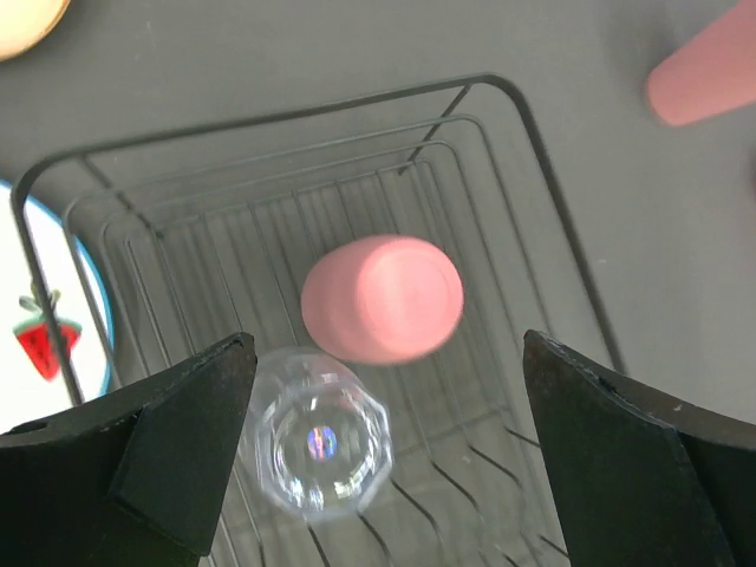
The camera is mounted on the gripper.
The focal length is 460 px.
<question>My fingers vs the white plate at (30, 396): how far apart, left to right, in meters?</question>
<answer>Left: 0.207 m</answer>
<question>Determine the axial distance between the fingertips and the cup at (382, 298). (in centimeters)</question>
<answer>4.4 cm</answer>
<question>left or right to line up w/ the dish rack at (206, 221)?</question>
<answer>Left</answer>
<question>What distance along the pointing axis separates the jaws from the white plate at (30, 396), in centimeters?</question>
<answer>3.7 cm</answer>
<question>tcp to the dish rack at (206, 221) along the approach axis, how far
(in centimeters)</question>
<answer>14.7 cm</answer>
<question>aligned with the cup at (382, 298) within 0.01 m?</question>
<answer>Nope</answer>
